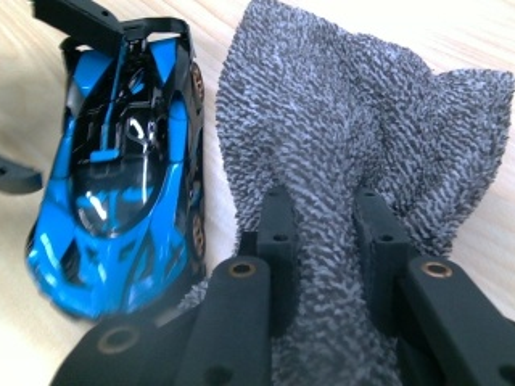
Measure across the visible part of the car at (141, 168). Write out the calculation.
Physical size ~ 6.5 cm
Edge pixels: (52, 169), (202, 168)
Size in the image = sqrt((202 - 52)**2 + (169 - 168)**2) = 150 px
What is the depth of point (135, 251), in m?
0.14
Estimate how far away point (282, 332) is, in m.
0.07
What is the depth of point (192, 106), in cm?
17.2
